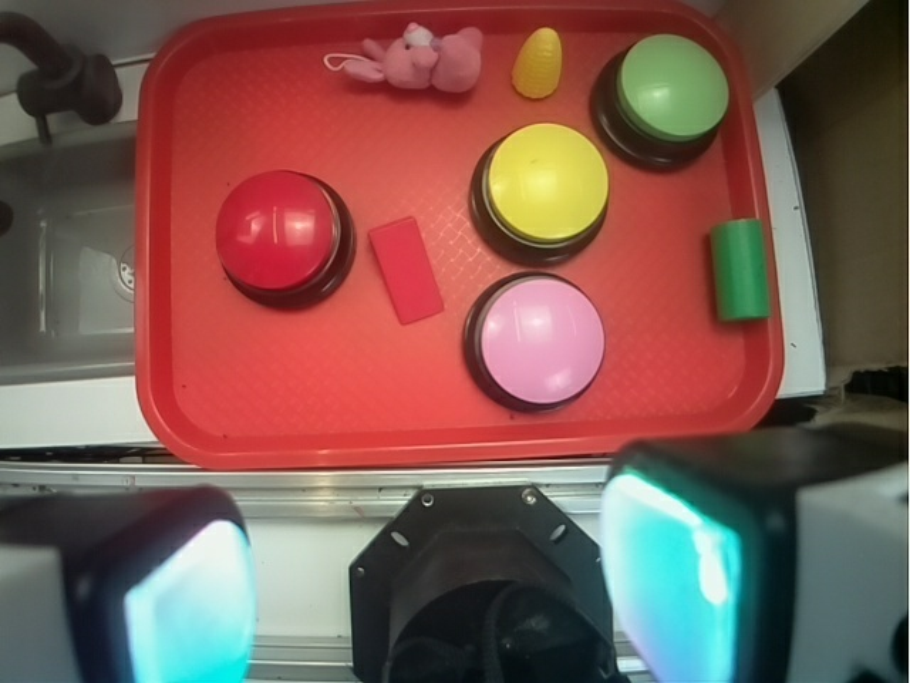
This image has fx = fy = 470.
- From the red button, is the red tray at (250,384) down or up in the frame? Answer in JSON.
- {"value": "down"}
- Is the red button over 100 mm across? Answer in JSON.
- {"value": false}
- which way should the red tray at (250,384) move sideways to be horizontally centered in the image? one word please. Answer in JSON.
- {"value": "right"}
